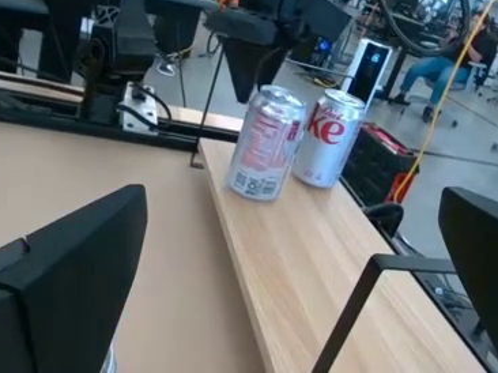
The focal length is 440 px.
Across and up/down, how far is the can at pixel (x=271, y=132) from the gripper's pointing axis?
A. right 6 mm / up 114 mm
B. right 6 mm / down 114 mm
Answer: B.
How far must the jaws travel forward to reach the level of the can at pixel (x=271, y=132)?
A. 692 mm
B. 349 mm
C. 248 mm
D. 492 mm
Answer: B.
